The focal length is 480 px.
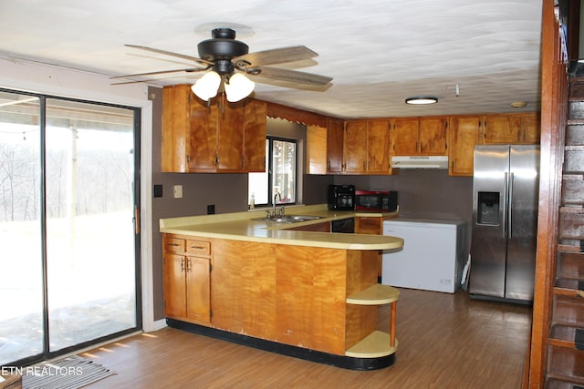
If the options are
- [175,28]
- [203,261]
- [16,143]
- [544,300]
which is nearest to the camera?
[544,300]

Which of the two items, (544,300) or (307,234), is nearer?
(544,300)

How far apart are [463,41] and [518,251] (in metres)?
3.25

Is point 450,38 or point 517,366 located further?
point 517,366

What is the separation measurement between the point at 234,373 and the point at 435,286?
3151 mm

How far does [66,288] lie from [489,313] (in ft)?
12.9

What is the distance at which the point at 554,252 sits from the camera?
88.0 inches

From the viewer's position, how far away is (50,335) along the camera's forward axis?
11.7ft

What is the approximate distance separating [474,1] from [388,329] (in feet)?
9.83

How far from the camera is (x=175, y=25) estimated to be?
247cm

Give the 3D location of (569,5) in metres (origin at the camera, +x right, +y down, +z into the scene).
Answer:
(1.62, -1.10, 2.80)

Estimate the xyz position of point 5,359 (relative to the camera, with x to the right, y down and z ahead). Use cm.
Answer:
(-197, 114, 331)

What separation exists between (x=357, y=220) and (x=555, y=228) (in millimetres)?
4077

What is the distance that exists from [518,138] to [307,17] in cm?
410

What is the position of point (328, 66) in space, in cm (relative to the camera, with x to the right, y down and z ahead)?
(25, -90, 338)

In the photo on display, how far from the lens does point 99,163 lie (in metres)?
3.87

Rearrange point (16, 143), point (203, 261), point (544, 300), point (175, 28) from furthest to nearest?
point (203, 261) > point (16, 143) > point (175, 28) > point (544, 300)

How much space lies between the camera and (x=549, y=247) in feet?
6.56

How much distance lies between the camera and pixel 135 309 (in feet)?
13.7

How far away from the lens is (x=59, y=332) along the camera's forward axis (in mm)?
3645

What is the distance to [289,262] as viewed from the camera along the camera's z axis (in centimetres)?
364

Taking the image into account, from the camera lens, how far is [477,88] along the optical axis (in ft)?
13.5

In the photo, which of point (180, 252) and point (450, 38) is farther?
point (180, 252)
